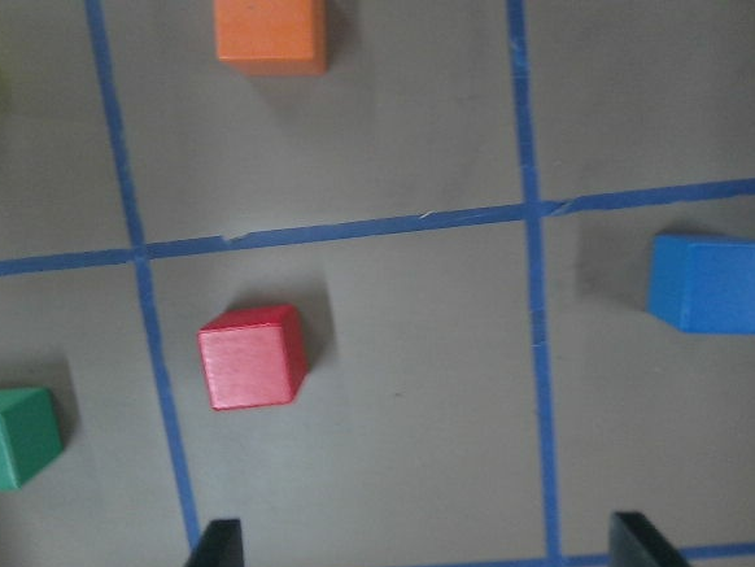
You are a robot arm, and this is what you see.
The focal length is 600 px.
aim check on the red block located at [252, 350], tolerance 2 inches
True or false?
false
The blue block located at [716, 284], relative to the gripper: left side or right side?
That's right.
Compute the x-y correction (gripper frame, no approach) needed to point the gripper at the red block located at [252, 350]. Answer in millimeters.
The in-plane displacement from the gripper axis to the red block located at [252, 350] amounts to 83 millimeters to the left and 20 millimeters up.
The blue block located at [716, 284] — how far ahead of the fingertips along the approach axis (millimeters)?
The blue block located at [716, 284] is 162 millimeters ahead.
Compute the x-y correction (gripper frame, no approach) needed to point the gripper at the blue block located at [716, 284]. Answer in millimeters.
The in-plane displacement from the gripper axis to the blue block located at [716, 284] amounts to 167 millimeters to the right and 58 millimeters up.
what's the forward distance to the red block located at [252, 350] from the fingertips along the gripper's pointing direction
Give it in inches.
About 7.0 inches.
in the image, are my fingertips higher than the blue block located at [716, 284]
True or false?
False.
